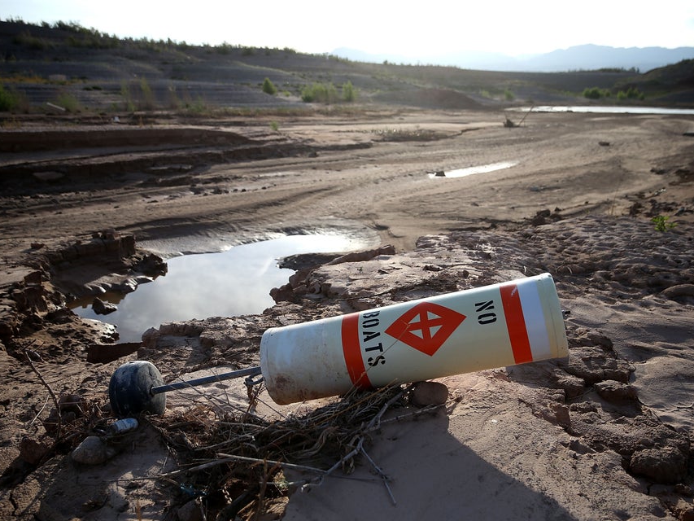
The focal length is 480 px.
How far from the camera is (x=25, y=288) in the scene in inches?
220

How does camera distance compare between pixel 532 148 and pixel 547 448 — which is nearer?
pixel 547 448

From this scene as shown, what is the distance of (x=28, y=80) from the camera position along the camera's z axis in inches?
932

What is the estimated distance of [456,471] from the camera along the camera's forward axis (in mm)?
2620

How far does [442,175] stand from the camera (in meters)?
12.2

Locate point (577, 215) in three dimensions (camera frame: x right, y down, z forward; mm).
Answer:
(4005, -786, 8436)

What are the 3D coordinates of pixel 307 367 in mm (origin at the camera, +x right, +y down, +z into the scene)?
(-238, 650, 2925)

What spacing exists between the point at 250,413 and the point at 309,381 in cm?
45

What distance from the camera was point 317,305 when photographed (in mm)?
5001

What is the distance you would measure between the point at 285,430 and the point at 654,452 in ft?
6.91

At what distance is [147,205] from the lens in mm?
9309

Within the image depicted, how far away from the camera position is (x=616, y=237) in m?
6.52

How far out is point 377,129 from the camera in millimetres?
17826

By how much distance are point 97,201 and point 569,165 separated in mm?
11345

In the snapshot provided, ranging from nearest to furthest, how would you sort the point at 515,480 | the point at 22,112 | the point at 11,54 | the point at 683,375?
the point at 515,480
the point at 683,375
the point at 22,112
the point at 11,54

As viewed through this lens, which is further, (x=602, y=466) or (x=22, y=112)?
(x=22, y=112)

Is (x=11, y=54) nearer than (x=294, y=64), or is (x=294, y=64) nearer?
(x=11, y=54)

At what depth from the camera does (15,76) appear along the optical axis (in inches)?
977

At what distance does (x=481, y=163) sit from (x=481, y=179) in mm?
2800

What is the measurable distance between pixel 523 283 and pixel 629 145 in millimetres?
15456

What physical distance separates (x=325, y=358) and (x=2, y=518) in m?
1.96

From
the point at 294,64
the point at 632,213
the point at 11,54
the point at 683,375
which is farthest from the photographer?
the point at 294,64

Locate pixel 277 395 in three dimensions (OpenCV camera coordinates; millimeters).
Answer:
(-430, 836, 2990)
